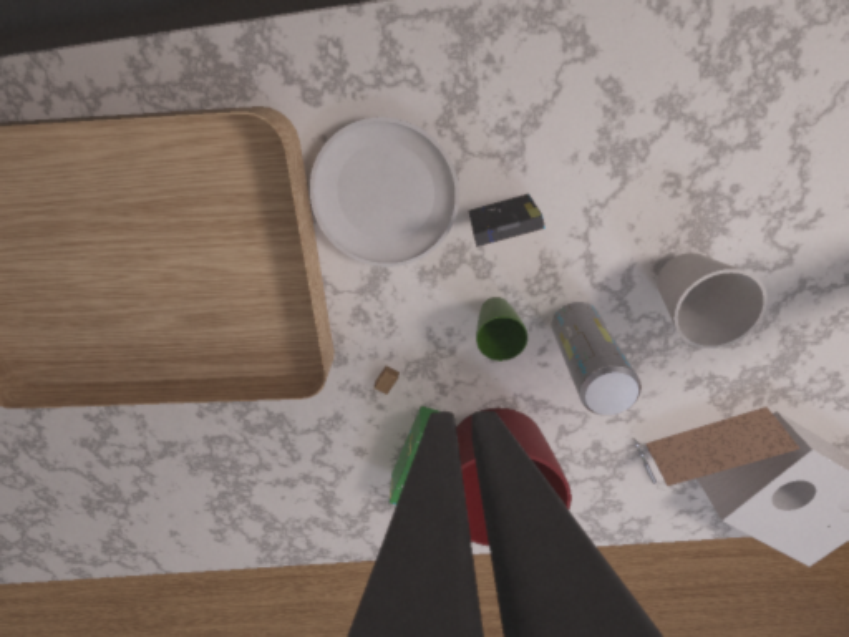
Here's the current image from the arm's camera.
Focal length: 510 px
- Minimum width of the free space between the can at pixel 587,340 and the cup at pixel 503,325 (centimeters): 3.7 cm
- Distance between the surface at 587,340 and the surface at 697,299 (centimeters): 15.4 cm
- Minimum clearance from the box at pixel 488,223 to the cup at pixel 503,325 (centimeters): 7.7 cm
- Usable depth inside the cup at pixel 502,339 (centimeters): 5.9 cm
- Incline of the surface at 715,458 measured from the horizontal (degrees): 80 deg
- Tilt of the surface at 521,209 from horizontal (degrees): 90 deg
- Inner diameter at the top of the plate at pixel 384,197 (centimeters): 13.5 cm
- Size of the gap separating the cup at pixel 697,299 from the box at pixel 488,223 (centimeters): 14.4 cm
